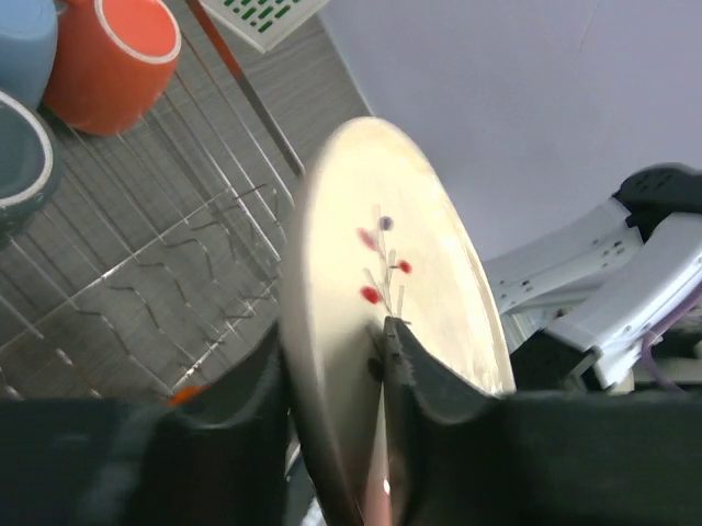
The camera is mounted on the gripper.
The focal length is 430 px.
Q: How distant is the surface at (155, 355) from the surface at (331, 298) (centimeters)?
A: 31.7 centimeters
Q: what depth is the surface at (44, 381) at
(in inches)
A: 12.5 inches.
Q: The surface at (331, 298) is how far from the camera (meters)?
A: The surface at (331, 298) sits about 0.123 meters away.
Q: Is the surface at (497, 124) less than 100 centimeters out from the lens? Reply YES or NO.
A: YES.
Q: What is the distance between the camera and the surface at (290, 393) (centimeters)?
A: It's about 10.1 centimeters away.
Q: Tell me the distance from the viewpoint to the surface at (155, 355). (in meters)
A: The surface at (155, 355) sits about 0.381 meters away.
